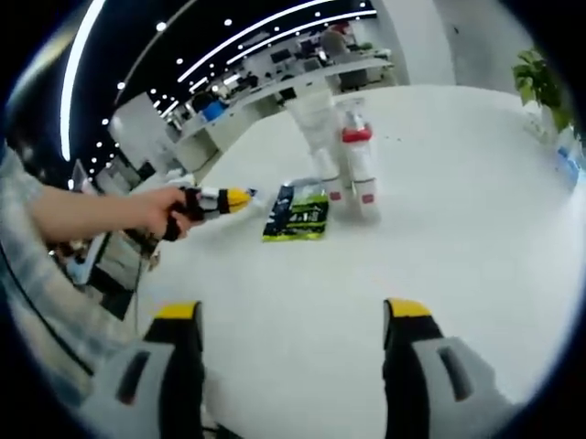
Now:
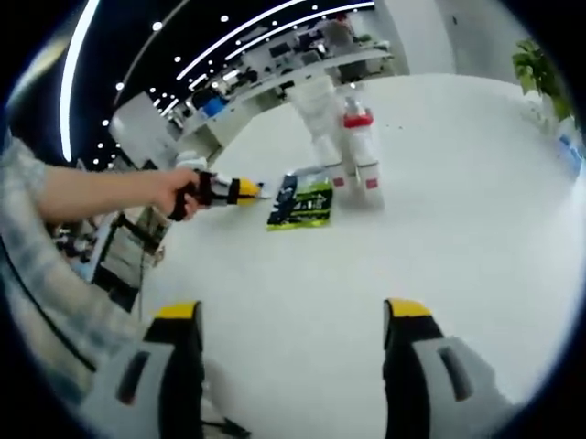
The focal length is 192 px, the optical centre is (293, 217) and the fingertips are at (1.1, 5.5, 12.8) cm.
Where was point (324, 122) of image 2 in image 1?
[323, 135]
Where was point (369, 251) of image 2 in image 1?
[364, 263]
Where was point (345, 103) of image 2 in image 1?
[345, 118]
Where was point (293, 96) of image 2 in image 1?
[293, 108]
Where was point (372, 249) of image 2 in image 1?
[367, 261]
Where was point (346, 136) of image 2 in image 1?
[344, 151]
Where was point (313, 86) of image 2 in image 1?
[314, 99]
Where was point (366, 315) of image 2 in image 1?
[365, 321]
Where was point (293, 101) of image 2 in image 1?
[293, 112]
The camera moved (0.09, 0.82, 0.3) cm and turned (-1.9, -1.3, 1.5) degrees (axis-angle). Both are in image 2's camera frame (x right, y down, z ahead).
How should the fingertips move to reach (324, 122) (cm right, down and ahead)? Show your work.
Match in image 1: (323, 135)
Lens distortion: small
Corrected for the turn = (323, 135) rotated by (1.9, 1.3, -1.5) degrees = (326, 126)
Shift in y = 126 - 122 = 4 px, too small to triangulate
Estimated depth ≈ 21.9 cm
Right of the camera ≈ 3.9 cm
Down from the camera ≈ -12.1 cm
Offset = (right, down, depth) - fingertips = (3.9, -12.1, 21.9) - (1.1, 5.5, 12.8) = (2.8, -17.6, 9.1) cm
Would closing now pinch that exact spot? no
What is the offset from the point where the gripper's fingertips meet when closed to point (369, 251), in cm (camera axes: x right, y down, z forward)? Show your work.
Match in image 1: (364, 263)
Lens distortion: small
Corrected for the turn = (364, 263) rotated by (1.9, 1.3, -1.5) degrees = (370, 255)
Shift in y = 255 - 251 = 4 px, too small to triangulate
Estimated depth ≈ 22.7 cm
Right of the camera ≈ 9.6 cm
Down from the camera ≈ 4.2 cm
Offset = (right, down, depth) - fingertips = (9.6, 4.2, 22.7) - (1.1, 5.5, 12.8) = (8.5, -1.3, 9.9) cm
Would closing now pinch that exact spot? no
